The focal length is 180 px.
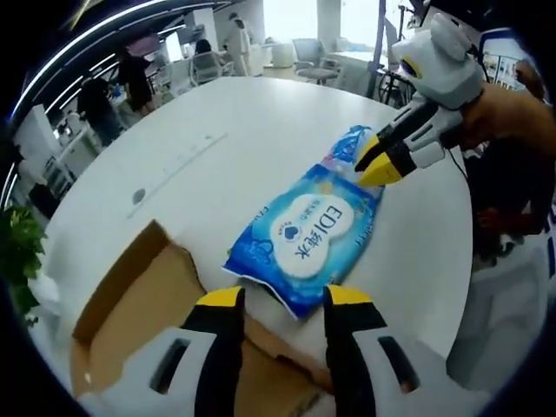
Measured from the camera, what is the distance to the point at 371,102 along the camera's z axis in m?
0.491

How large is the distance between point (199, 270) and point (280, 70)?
181.30 inches

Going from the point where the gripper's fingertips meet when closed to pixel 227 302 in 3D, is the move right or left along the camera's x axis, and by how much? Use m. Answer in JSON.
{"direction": "left", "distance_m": 0.029}

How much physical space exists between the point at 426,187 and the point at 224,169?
15.07 inches

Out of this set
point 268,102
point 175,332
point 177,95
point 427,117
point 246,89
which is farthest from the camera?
point 177,95

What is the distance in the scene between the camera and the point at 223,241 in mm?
232

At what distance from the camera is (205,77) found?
2.005 m

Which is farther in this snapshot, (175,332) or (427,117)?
(427,117)

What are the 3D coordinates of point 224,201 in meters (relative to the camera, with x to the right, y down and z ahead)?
(-0.092, -0.007, 0.271)

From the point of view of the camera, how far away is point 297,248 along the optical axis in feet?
0.612

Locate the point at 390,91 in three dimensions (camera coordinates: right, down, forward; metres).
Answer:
(1.087, -1.182, 1.375)

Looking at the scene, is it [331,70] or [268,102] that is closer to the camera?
[268,102]

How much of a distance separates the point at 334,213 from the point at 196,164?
0.280m

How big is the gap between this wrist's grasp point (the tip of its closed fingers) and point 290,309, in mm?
49

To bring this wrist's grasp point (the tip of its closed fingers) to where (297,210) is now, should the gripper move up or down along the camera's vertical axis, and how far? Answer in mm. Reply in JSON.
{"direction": "up", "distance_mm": 46}

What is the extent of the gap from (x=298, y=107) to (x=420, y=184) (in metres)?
0.368

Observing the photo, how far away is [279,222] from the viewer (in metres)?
0.204

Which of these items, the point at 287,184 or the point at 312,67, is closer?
the point at 287,184

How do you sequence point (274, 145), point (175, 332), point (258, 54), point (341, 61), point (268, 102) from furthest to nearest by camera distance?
point (258, 54), point (341, 61), point (268, 102), point (274, 145), point (175, 332)

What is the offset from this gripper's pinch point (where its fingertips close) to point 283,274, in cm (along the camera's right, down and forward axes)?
(0.2, 1.5, 4.7)

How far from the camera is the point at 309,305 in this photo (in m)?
0.153

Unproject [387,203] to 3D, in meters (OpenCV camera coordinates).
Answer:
(0.159, -0.005, 0.254)

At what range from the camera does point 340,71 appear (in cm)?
182.6

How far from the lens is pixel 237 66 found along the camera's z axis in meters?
2.516

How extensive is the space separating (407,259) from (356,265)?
7.7cm

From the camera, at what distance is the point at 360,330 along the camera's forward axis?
0.063 m

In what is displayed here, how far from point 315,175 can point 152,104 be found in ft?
8.589
